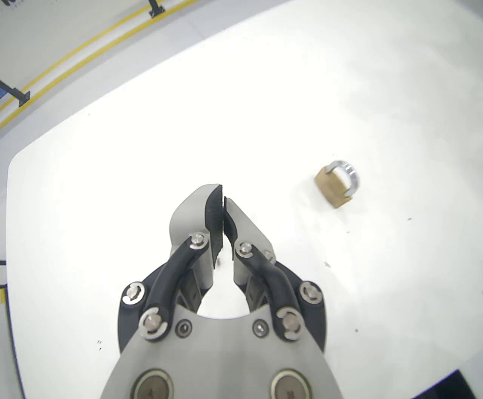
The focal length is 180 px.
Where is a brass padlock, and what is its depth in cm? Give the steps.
Position in the image: (334, 187)
Endpoints: (327, 165), (350, 199)
Size in the image = √((350 - 327)² + (199 - 165)²) = 41 px
True size ≈ 4.4 cm
Distance from the camera = focal length · true size / size in the image = 180 · 4.4 / 41 = 19.3 cm
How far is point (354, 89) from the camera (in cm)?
25.5
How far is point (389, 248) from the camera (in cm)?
19.3
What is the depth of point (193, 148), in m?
0.273
